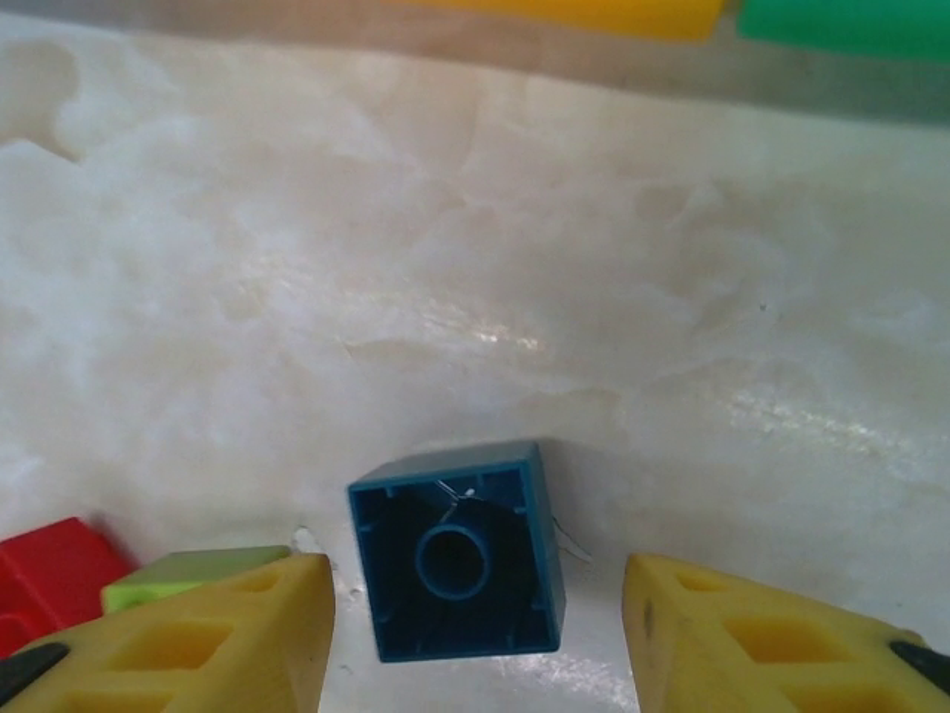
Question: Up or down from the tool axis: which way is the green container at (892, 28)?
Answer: up

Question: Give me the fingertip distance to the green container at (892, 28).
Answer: 9.4 cm

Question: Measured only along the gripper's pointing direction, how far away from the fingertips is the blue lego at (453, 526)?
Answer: 0.5 cm

